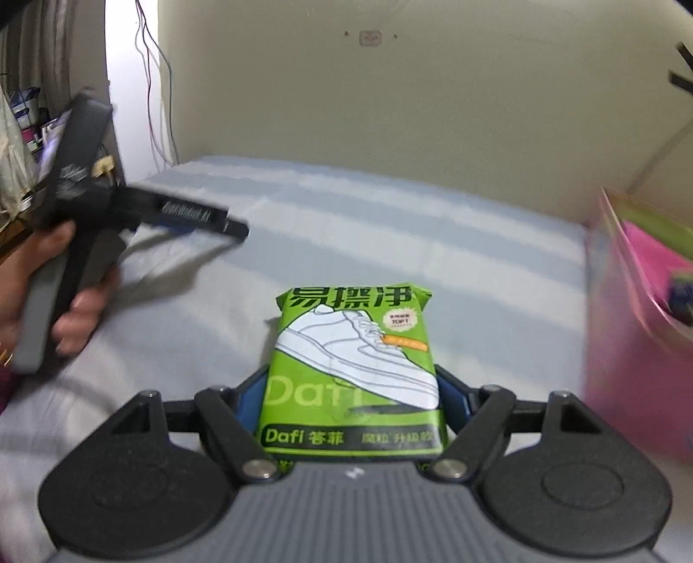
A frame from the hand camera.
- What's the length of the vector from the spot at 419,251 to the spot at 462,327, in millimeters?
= 80
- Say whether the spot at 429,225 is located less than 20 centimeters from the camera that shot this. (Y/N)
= N
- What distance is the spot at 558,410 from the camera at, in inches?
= 2.8
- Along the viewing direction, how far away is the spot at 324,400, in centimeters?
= 10.1
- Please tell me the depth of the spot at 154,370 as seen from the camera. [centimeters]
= 13.7
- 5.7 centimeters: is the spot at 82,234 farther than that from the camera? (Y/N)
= Y
